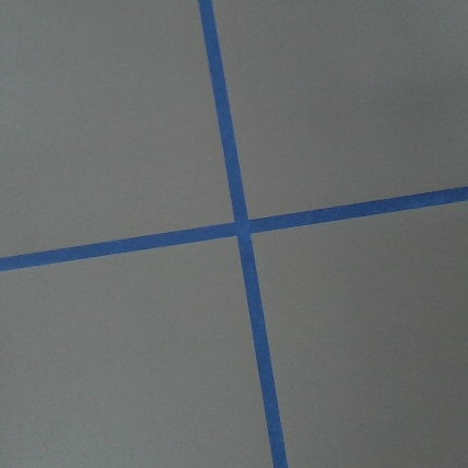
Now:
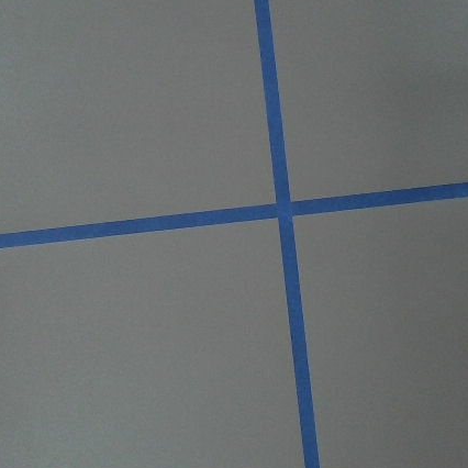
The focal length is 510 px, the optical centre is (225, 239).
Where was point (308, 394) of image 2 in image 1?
[274, 404]
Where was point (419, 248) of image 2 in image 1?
[373, 259]
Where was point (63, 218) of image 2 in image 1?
[32, 246]
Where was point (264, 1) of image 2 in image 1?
[213, 28]
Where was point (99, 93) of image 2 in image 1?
[60, 125]
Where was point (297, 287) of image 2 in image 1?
[258, 302]
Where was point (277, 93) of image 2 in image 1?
[230, 117]
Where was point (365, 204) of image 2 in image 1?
[320, 219]
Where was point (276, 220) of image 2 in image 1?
[235, 238]
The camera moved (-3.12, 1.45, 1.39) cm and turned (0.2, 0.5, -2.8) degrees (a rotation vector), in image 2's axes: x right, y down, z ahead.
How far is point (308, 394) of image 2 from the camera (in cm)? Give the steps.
Same point in image 1: (274, 404)
Lens distortion: small
Corrected for the turn = (274, 404) rotated by (-0.2, -0.5, 2.8) degrees = (261, 408)
Disparity in x = 261 - 308 = -47 px
Pixels from centre = 261 - 225 = 36 px
Depth = (focal length * move right - pixels from centre * move ahead) / disparity = (510 * (-3.12) - 36 * 1.39) / (-47) = (-1591.2 - 50.04) / (-47) = -1641.24 / (-47) = 34.9 cm
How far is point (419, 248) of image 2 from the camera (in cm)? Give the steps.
Same point in image 1: (373, 259)
Lens distortion: small
Corrected for the turn = (373, 259) rotated by (-0.2, -0.5, 2.8) degrees = (367, 268)
Disparity in x = 367 - 419 = -52 px
Pixels from centre = 367 - 225 = 142 px
Depth = (focal length * move right - pixels from centre * move ahead) / disparity = (510 * (-3.12) - 142 * 1.39) / (-52) = (-1591.2 - 197.38) / (-52) = -1788.58 / (-52) = 34.4 cm
